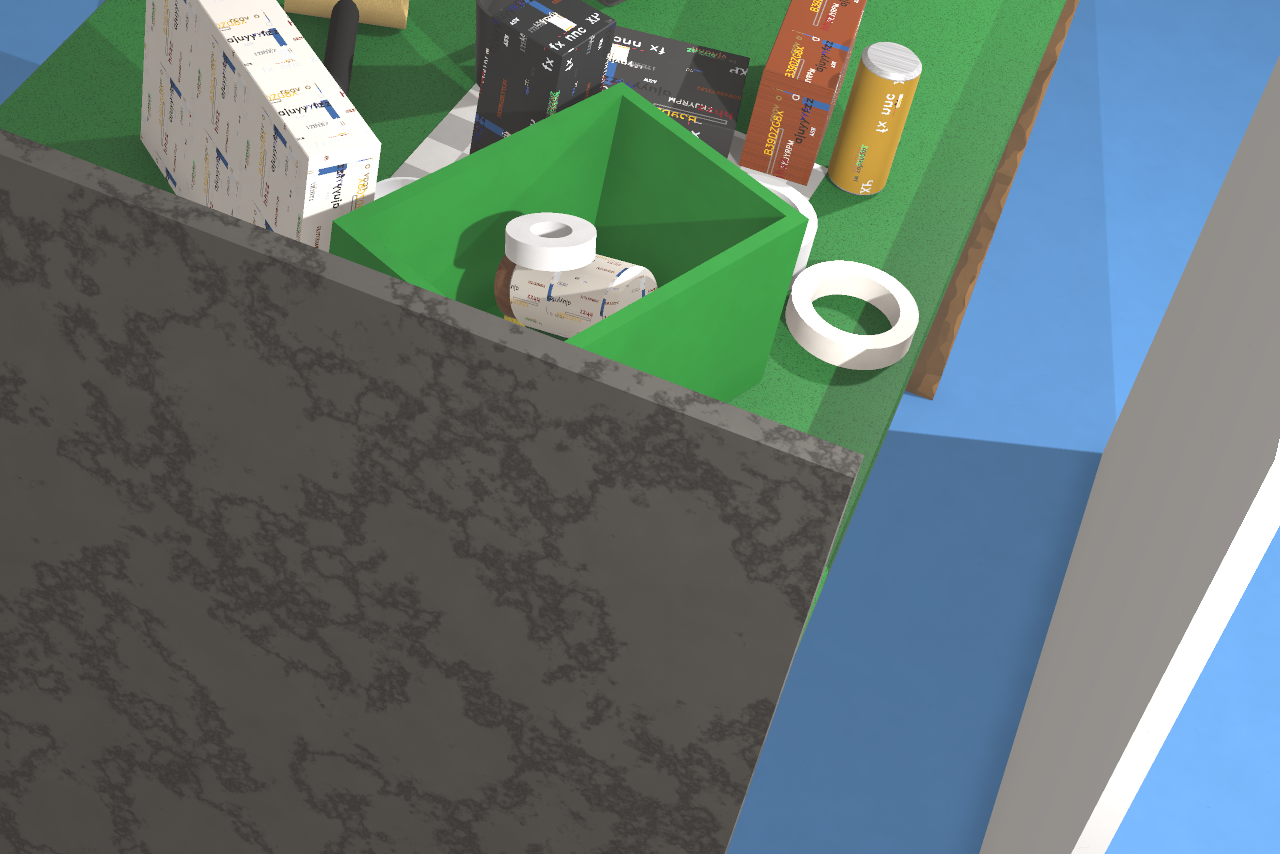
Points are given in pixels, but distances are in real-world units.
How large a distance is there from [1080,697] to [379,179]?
2.418 ft

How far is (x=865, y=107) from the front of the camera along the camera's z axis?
205.6 centimetres

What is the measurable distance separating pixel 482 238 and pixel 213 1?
0.269 m

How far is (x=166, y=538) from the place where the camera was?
152.4 centimetres

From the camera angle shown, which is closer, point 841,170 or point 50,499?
point 50,499

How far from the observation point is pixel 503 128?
1901mm

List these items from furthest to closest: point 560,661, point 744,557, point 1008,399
1. point 1008,399
2. point 560,661
3. point 744,557

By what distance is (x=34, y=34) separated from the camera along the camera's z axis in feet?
10.456

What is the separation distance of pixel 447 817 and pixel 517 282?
42.5cm

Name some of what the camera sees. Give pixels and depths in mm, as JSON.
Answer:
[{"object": "can", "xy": [874, 118], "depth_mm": 2059}]

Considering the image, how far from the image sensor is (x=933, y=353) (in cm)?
294.0

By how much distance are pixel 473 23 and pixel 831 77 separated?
35.7cm

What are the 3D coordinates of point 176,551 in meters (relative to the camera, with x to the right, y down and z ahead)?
(-0.295, 0.079, 1.529)

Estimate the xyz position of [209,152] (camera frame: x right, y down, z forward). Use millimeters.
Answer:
(-335, -214, 1868)

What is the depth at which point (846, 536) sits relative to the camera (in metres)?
2.793

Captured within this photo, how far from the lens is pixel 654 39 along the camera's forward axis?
2180 millimetres

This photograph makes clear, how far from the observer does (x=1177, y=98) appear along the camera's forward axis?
11.689ft

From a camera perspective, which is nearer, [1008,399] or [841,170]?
[841,170]
